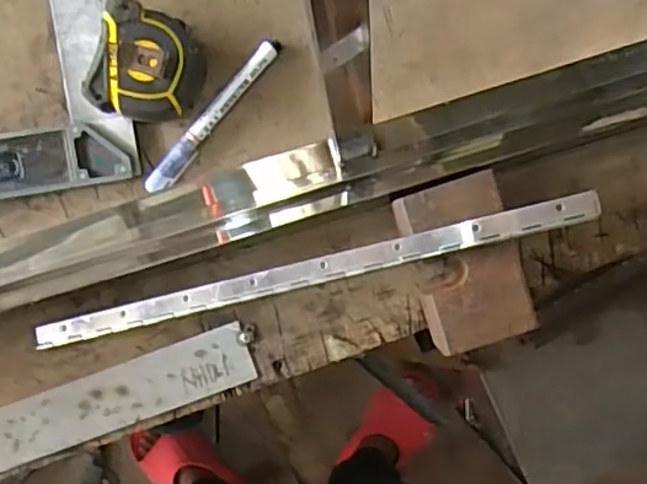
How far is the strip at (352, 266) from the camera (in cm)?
45.6
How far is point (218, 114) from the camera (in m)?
0.484
